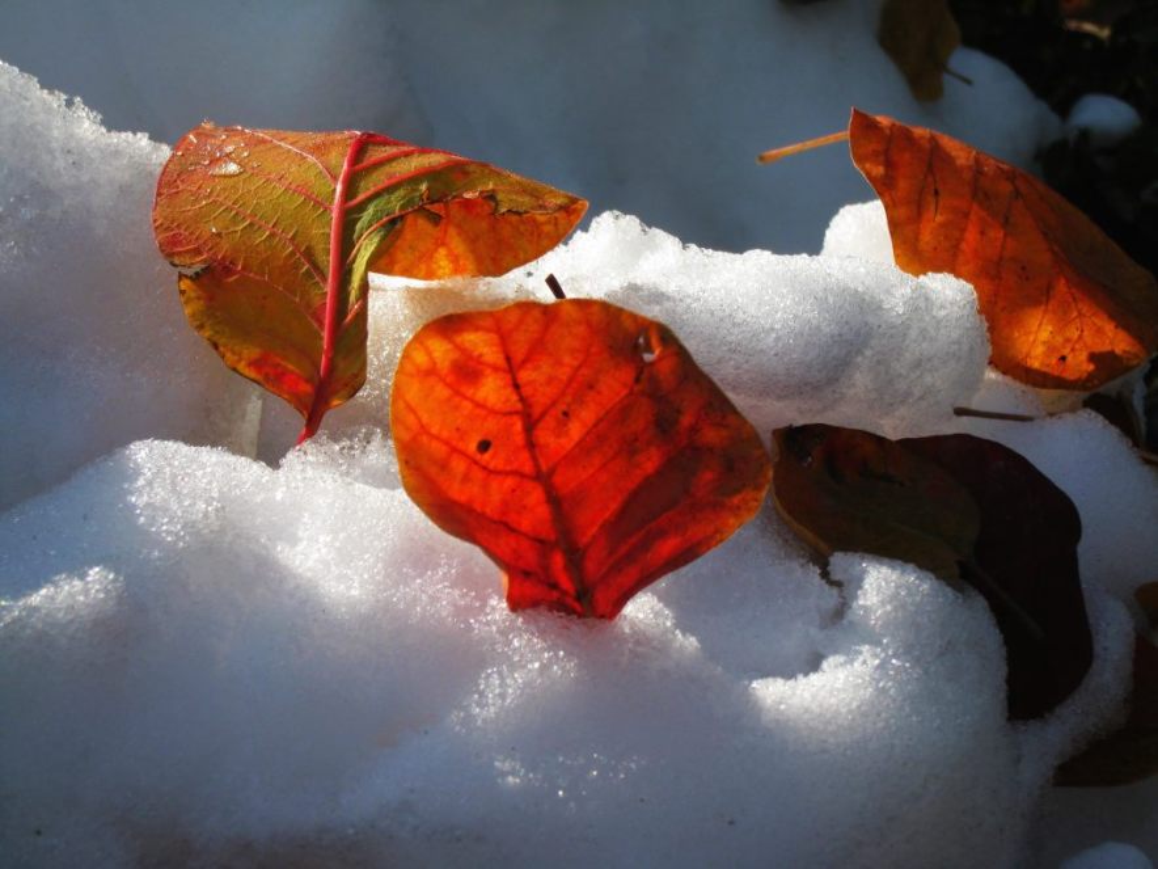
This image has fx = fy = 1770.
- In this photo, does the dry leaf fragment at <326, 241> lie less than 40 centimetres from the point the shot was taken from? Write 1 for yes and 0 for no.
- 1
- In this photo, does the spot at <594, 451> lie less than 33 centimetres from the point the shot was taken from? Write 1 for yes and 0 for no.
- 1
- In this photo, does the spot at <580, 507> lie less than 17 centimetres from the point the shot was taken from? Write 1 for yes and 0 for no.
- 0
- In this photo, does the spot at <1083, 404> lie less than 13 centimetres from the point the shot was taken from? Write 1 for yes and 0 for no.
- 0
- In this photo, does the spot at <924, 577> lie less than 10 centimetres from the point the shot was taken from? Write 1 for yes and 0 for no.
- 0
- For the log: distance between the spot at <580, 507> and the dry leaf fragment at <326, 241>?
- Around 2.4 inches, point to point.
